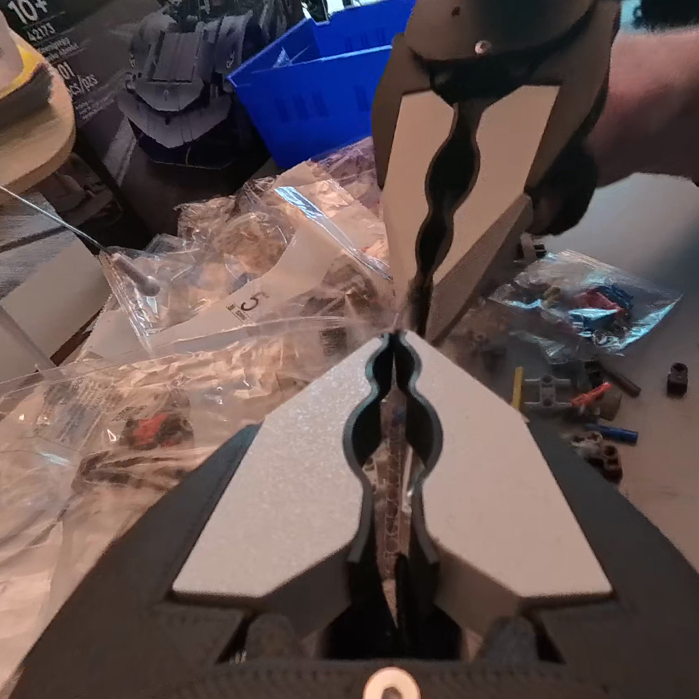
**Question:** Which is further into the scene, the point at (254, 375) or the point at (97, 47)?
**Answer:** the point at (97, 47)

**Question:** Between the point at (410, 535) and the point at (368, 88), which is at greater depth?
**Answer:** the point at (368, 88)

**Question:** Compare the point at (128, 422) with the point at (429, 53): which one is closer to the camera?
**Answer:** the point at (429, 53)

